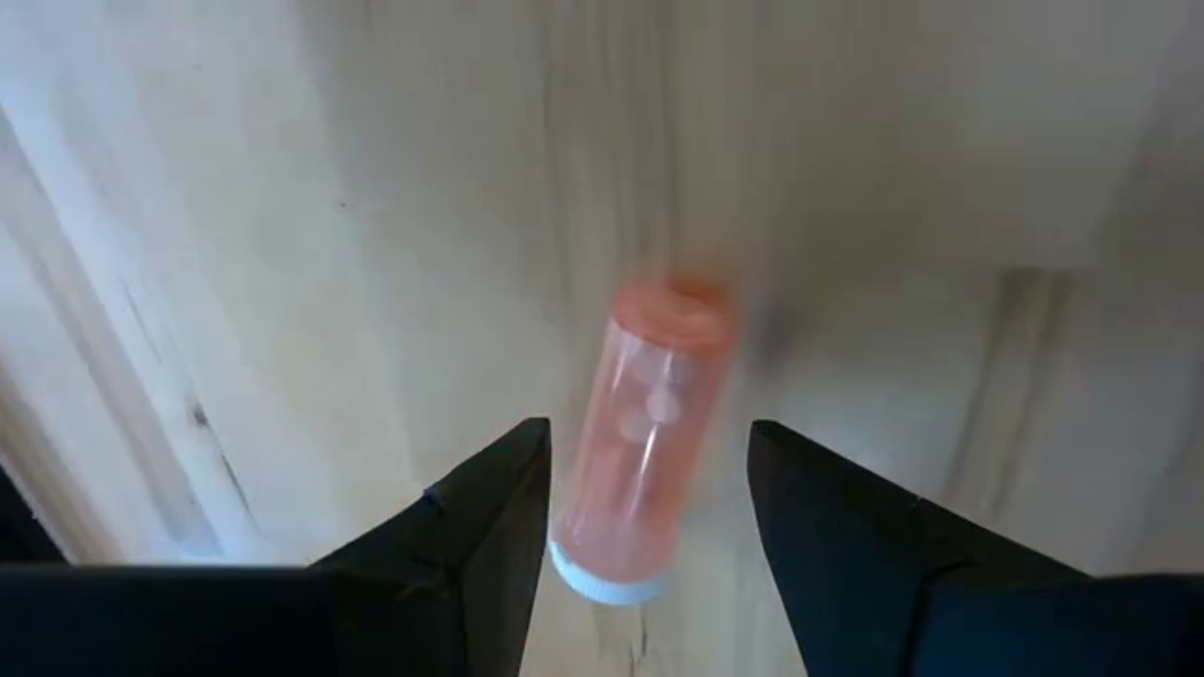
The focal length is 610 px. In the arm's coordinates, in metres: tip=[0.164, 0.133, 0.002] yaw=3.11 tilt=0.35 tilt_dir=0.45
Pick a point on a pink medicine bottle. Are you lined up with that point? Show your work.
Pink medicine bottle: pixel (670, 331)
Going straight down, the gripper lands at: (662, 449)
Gap right in the image ≈ -0.001 m
Gap up in the image ≈ 0.022 m
Image right, in the arm's axes = (cos(yaw), sin(yaw)) = (cos(3.11), sin(3.11)) = (-1.000, 0.032)
Image up, in the arm's axes = (-sin(yaw), cos(yaw)) = (-0.032, -1.000)
Move = gap right * image right + gap up * image up = -0.001 * (-1.000, 0.032) + 0.022 * (-0.032, -1.000) = (0.000, -0.022) m
Goal = tip + move = (0.164, 0.133) + (0.000, -0.022) = (0.164, 0.111) m
Length of the move = sqrt(0.000^2 + (-0.022)^2) = 0.022 m
Lined up (within 0.02 m)? 0.022 >= 0.02, so no
